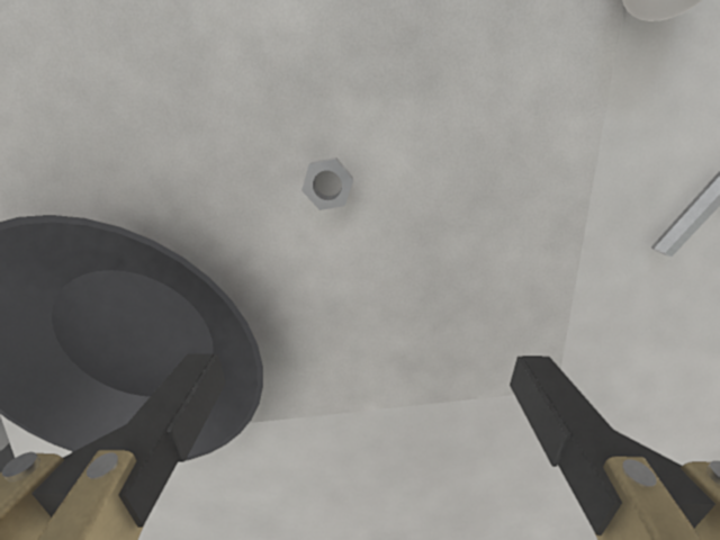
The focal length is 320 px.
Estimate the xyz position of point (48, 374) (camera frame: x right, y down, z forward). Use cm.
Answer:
(-16.9, 5.7, 17.2)

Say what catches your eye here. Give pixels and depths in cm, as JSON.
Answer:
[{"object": "plate", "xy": [110, 331], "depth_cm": 16.7}, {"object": "nut", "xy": [320, 196], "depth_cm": 13.7}]

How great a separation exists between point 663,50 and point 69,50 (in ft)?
0.75

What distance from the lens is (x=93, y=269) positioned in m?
0.15

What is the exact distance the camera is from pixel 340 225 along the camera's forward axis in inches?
5.90

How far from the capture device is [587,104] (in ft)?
0.43

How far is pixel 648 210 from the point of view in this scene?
0.490 feet

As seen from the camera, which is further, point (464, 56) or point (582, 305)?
point (582, 305)

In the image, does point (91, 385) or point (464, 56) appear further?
point (91, 385)

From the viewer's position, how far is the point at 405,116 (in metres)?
0.13

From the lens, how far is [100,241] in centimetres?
13.3

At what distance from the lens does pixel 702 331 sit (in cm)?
17.9

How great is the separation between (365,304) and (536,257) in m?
0.09

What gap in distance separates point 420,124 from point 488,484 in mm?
251

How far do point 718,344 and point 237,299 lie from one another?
0.27m

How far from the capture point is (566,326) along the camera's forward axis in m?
0.18

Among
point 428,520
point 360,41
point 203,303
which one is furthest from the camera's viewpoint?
point 428,520

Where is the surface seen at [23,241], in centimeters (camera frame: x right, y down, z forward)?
(-14.0, -1.2, 13.1)
